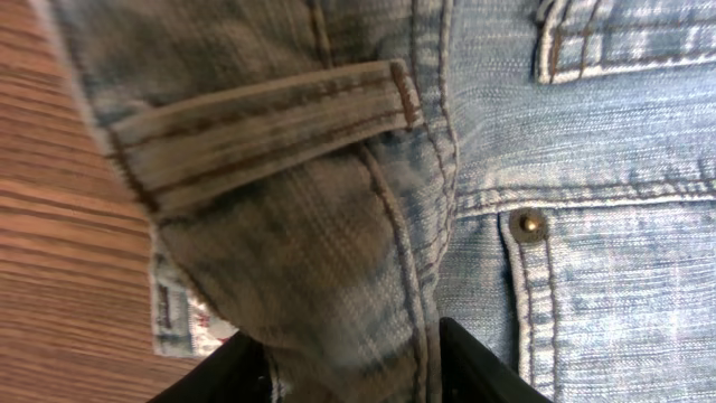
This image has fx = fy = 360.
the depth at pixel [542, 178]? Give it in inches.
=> approximately 5.1 inches
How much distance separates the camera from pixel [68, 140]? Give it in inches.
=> approximately 4.9 inches
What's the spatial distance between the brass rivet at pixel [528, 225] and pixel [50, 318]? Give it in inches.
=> approximately 7.5 inches
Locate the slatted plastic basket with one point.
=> There isn't a slatted plastic basket in this view.
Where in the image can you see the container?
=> The camera can't see the container from here.
